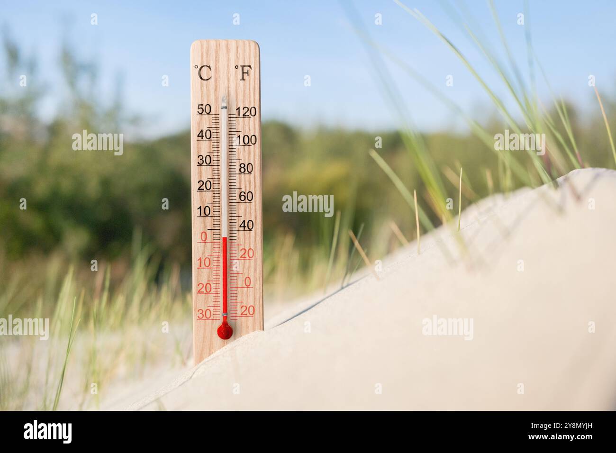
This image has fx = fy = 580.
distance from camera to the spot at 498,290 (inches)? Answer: 11.2 inches
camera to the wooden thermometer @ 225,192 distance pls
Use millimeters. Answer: 338 millimeters
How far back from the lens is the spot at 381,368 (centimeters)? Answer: 27.0 centimeters
